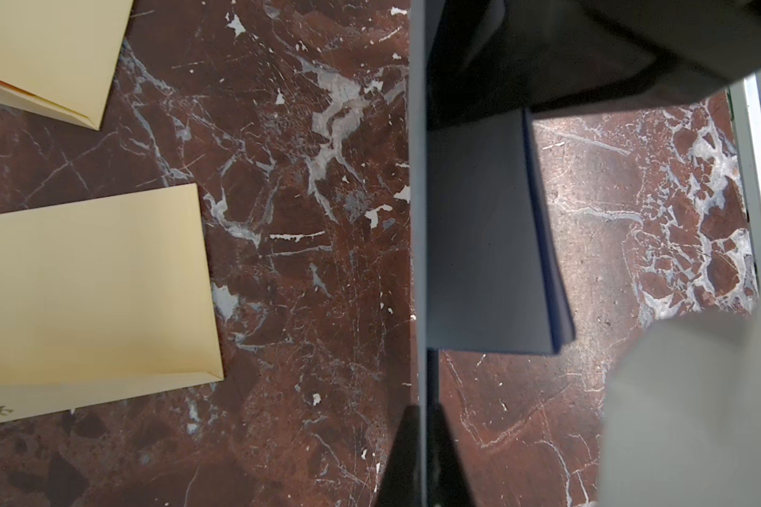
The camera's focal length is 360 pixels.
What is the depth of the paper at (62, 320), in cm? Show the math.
Physical span ~ 10.9 cm
Edges: (44, 208), (76, 407)
Span in the image = sqrt((76 - 44)**2 + (407 - 208)**2) = 202 px
Distance from the camera = focal length * physical span / span in the image = 360 * 10.9 / 202 = 19.4 cm
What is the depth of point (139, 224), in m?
0.209
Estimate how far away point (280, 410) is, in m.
0.211
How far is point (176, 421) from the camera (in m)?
0.207
